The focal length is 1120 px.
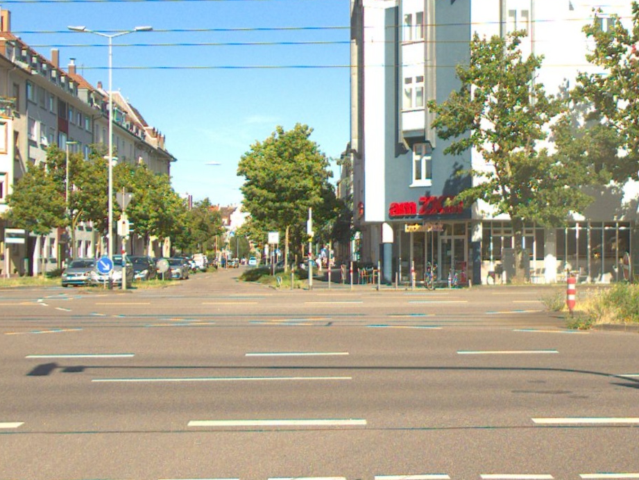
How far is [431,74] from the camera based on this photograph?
5366 cm

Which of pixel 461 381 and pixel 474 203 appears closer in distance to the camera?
pixel 461 381

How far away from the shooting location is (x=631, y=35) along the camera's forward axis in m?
54.9

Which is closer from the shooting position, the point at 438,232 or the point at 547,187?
the point at 547,187

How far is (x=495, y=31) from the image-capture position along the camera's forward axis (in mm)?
53816

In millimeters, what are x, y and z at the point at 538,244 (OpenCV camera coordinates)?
(10820, 187, 54942)

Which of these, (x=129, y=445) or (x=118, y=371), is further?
(x=118, y=371)

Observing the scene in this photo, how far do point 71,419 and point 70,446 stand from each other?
1.44m

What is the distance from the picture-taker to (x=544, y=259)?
180 feet

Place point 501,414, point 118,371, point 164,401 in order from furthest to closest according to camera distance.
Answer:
point 118,371, point 164,401, point 501,414

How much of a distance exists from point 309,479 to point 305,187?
62794mm

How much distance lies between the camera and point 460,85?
5287 centimetres

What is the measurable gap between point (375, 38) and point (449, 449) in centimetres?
4902

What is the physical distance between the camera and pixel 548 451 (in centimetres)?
830

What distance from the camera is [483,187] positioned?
1803 inches

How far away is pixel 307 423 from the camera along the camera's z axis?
382 inches

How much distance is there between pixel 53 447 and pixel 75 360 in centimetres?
688

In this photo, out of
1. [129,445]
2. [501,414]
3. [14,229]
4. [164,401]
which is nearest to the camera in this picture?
[129,445]

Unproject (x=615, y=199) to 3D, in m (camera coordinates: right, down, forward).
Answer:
(14.69, -1.91, 54.74)

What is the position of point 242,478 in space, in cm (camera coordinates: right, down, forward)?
(-51, 151, 754)

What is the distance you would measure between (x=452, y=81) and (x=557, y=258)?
9.89 metres

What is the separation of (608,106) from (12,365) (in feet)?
133

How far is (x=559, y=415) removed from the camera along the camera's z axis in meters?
9.92
